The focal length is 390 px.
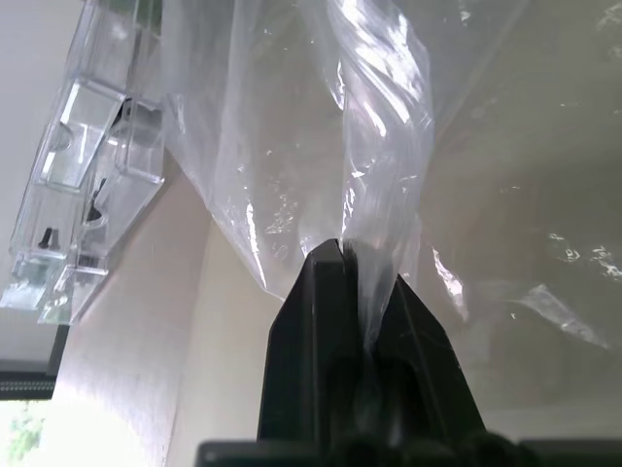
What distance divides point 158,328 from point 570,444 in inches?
10.21

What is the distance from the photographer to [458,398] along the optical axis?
59 mm

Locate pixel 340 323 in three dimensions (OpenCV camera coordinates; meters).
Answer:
(0.005, 0.015, 0.065)

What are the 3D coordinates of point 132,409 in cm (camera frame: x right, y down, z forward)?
(-12.6, 12.4, 27.0)

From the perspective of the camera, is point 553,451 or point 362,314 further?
point 362,314

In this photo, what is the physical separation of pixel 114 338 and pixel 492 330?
13.10 inches

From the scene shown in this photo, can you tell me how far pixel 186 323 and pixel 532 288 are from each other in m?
0.20

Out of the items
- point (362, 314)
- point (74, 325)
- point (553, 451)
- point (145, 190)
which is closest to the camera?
point (553, 451)

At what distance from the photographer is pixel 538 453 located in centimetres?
4.8

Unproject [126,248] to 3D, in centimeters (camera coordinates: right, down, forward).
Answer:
(-17.4, 1.3, 36.4)

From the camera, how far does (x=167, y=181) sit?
30.7 cm

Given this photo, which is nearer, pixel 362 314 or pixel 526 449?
pixel 526 449

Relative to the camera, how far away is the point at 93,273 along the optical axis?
39.5cm

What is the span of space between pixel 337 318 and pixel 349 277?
1.1 centimetres

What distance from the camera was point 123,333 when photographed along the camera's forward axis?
12.63 inches

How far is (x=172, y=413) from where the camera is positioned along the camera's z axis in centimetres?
22.8

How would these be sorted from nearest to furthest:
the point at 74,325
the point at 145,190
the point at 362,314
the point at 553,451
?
the point at 553,451, the point at 362,314, the point at 145,190, the point at 74,325

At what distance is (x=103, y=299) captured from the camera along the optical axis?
397 mm

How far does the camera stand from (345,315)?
6.6 cm

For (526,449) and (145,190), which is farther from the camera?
(145,190)

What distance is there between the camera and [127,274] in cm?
34.4
